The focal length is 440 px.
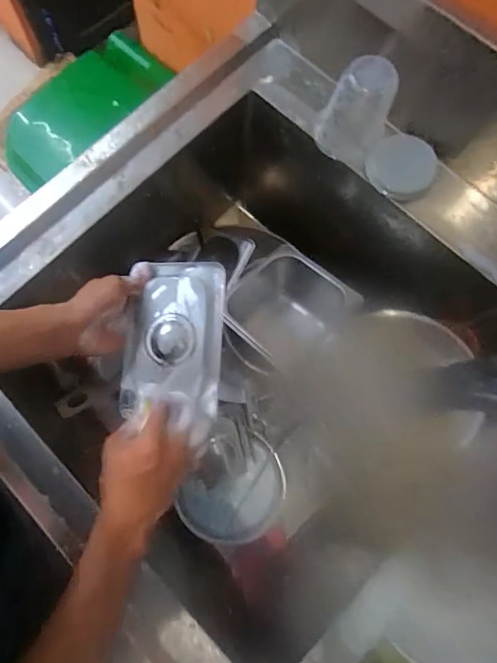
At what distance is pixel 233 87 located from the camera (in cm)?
59.7

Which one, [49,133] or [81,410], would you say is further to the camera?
[49,133]

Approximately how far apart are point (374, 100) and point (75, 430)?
1.961 feet

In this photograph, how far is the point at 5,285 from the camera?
519 millimetres

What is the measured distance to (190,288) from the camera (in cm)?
48.2

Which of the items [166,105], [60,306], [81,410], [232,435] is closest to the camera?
[60,306]

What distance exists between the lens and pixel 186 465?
0.422 metres

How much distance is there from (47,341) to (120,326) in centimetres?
8.7

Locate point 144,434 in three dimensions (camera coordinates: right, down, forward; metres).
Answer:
(-0.100, 0.095, 0.407)

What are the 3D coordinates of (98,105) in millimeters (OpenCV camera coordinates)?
(-359, -537, 986)

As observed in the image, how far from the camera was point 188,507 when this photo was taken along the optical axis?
0.736 m

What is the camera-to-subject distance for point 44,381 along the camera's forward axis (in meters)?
0.645

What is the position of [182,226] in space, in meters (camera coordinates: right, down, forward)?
(-0.131, -0.201, 0.816)

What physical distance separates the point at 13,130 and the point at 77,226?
2.028ft

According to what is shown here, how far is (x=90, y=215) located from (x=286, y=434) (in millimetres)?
456

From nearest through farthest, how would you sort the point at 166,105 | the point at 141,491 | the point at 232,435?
the point at 141,491 → the point at 166,105 → the point at 232,435

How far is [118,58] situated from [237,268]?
61.8cm

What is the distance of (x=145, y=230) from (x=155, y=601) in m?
0.588

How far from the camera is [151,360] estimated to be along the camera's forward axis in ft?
1.558

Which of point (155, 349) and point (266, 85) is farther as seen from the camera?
point (266, 85)

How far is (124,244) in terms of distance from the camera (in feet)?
2.643

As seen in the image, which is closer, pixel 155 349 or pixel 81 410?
pixel 155 349

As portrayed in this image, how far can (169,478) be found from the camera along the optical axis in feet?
1.328
